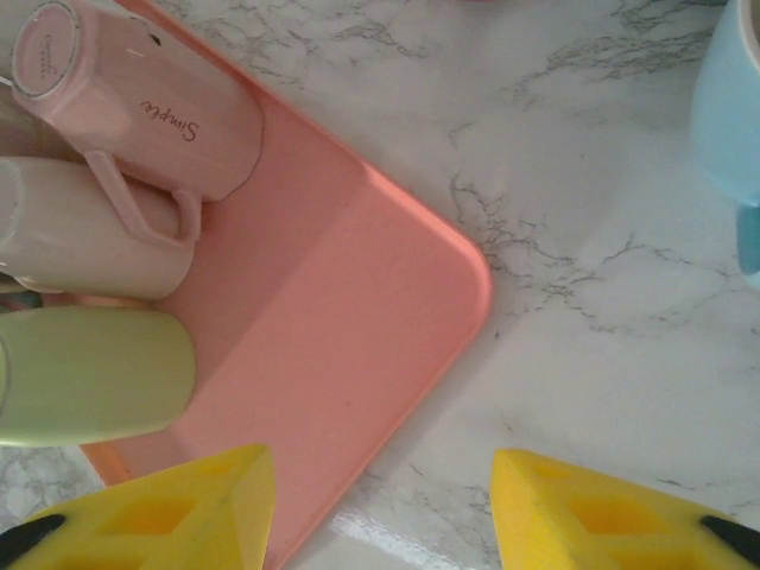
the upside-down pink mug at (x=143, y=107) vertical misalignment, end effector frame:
Up by 2.3 inches
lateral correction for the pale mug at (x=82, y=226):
Left
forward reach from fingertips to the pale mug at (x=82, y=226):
6.5 inches
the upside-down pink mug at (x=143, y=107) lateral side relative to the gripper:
Left
